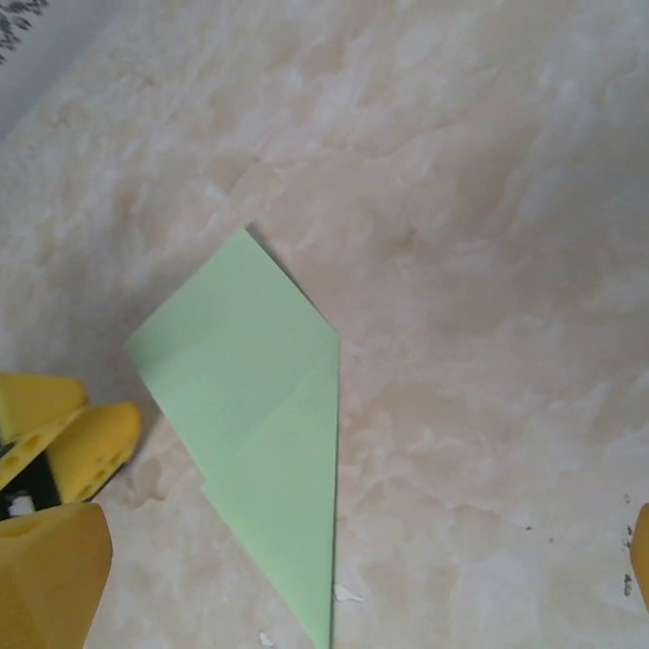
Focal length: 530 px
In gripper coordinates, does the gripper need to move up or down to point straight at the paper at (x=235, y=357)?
Down
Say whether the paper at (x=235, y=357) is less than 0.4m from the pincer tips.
Yes
